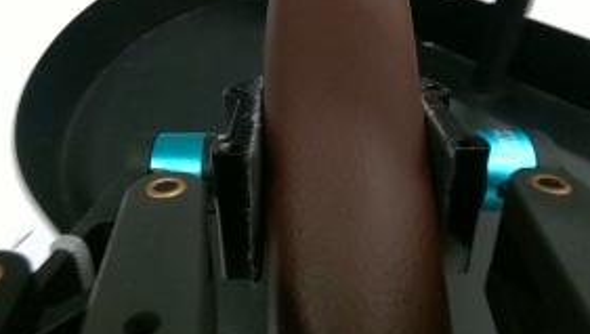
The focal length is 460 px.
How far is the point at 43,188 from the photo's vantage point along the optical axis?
162mm

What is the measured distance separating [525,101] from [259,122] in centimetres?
11.9

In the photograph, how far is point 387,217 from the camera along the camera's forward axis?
0.254 feet

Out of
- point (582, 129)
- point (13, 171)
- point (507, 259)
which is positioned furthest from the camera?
point (13, 171)

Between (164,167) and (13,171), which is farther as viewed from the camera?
(13,171)

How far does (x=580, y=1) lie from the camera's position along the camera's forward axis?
21.1 cm

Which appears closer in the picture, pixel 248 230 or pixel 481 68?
pixel 248 230

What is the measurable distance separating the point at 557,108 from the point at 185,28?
162 millimetres

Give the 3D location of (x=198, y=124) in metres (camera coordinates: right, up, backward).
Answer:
(-0.038, 0.017, -0.181)

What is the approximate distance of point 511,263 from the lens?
0.075 meters

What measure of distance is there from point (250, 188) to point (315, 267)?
0.018 meters

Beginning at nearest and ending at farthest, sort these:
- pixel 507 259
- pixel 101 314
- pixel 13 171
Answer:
pixel 101 314
pixel 507 259
pixel 13 171

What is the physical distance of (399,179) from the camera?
8.1 cm

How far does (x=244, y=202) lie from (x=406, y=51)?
0.150 feet

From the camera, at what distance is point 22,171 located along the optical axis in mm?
153

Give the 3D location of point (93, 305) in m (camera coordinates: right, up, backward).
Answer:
(-0.023, -0.016, -0.053)

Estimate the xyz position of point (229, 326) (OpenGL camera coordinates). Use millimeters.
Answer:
(-19, -46, -135)

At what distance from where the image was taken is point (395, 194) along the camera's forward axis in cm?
8.0

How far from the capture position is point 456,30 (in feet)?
0.574

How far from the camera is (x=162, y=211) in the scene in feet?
0.226

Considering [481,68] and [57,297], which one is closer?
[57,297]

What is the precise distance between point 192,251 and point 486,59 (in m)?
0.138

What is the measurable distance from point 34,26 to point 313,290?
0.761 ft
